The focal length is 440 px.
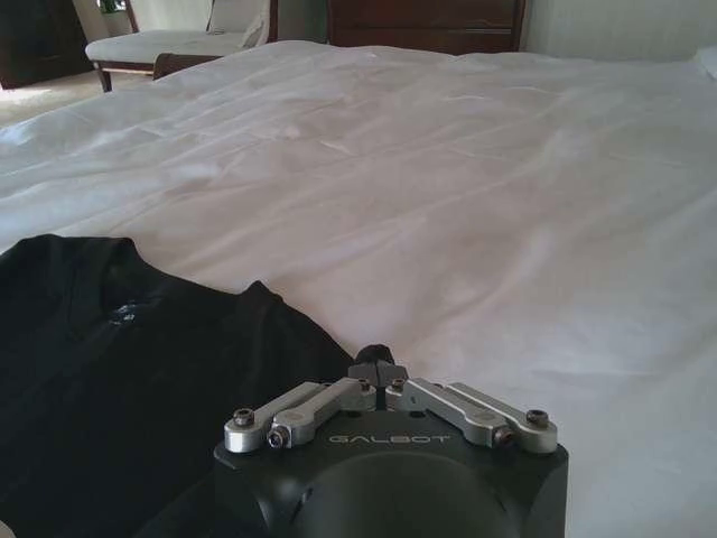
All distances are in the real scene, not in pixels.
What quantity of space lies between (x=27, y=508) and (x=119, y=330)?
12.4 cm

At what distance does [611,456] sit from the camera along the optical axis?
0.767ft

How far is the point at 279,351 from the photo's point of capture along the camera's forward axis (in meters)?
0.300

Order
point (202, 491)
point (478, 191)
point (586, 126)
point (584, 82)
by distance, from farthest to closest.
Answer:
point (584, 82), point (586, 126), point (478, 191), point (202, 491)

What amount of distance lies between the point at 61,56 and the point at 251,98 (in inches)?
174.05

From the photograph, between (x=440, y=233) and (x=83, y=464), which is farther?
(x=440, y=233)

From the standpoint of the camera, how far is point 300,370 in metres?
0.283

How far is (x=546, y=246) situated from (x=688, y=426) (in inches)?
7.17

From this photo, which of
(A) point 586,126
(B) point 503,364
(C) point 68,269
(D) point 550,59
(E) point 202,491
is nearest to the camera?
(E) point 202,491

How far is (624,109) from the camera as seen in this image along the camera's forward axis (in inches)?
26.02

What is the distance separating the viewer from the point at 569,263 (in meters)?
0.366

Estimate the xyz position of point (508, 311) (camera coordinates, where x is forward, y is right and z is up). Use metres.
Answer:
(0.330, 0.117, -0.029)

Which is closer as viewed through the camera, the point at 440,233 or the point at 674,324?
the point at 674,324

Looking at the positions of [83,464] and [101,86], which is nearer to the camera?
[83,464]

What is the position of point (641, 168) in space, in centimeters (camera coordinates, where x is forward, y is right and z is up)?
(48.9, 32.4, 11.7)

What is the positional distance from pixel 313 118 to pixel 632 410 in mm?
603

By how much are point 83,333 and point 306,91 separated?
0.662 m

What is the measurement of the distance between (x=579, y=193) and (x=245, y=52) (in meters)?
1.041

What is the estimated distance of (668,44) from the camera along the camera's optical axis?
2.450 meters

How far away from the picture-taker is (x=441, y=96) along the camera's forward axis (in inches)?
30.52

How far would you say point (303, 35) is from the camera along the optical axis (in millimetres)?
2765

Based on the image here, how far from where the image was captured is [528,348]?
302 mm

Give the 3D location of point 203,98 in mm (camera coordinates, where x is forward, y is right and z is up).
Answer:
(882, -302, 353)
